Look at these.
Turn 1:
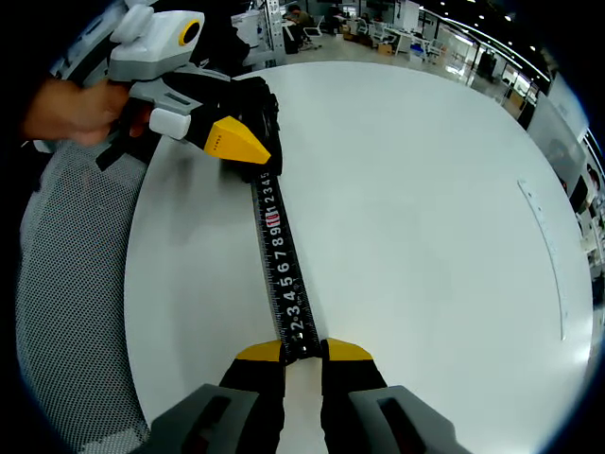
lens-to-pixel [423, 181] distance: 6.6 inches
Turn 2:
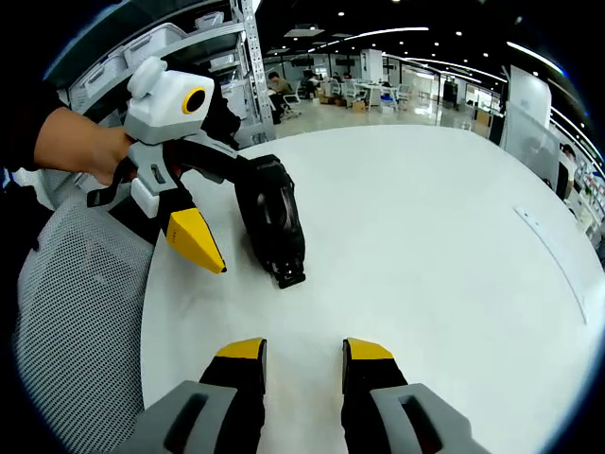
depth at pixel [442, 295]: 5.5 inches
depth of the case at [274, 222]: 6.3 inches
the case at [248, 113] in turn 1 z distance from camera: 5.6 inches
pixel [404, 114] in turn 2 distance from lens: 121.4 inches
